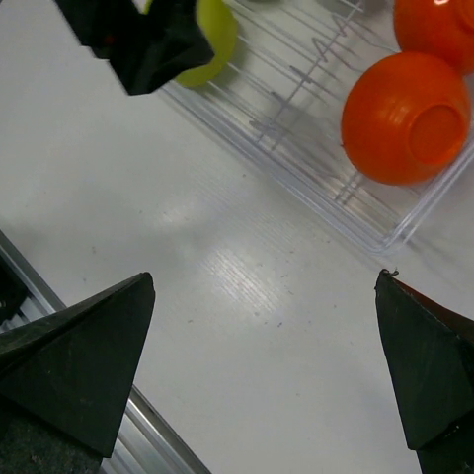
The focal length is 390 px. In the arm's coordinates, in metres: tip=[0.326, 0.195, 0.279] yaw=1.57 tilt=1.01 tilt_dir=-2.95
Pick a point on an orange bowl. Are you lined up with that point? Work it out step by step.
Orange bowl: at (405, 120)
Going straight down, the gripper lands at: (350, 279)
Error right in the image ≈ 0.058 m
Error up in the image ≈ 0.117 m
Image right, in the arm's axes = (cos(yaw), sin(yaw)) = (cos(1.57), sin(1.57)) = (0.001, 1.000)
Image up, in the arm's axes = (-sin(yaw), cos(yaw)) = (-1.000, 0.001)
Move = error right × image right + error up × image up = 0.058 × (0.001, 1.000) + 0.117 × (-1.000, 0.001) = (-0.117, 0.058) m
New position = tip + move = (0.326, 0.195) + (-0.117, 0.058) = (0.209, 0.253) m
Length of the move = √((-0.117)² + 0.058²) = 0.131 m
Lined up (within 0.02 m)? 0.131 ≥ 0.02, so no
